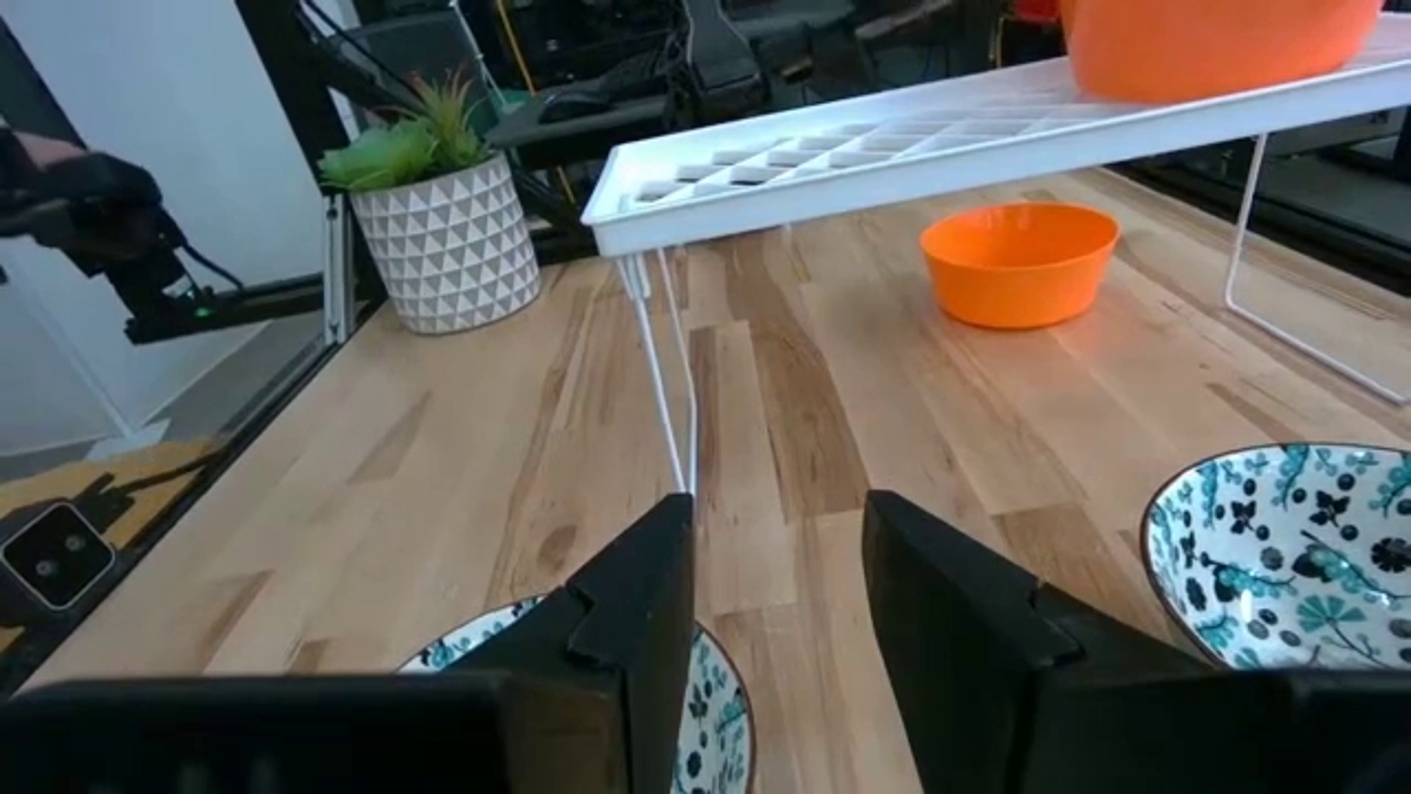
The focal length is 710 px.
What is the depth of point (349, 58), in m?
0.646
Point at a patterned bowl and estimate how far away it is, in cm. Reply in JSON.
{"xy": [1275, 526], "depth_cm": 23.3}
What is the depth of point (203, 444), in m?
0.499
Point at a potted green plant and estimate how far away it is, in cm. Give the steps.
Location: (424, 177)
Edge pixels: (393, 126), (490, 321)
Apparent span = √((490 − 393)² + (321 − 126)²) = 218 px
Physical span ≈ 17.6 cm
Depth = focal length × physical span ÷ apparent span = 710 × 17.6 ÷ 218 = 57.3 cm
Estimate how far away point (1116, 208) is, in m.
0.588
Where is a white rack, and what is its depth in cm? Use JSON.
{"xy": [894, 162], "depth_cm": 24.9}
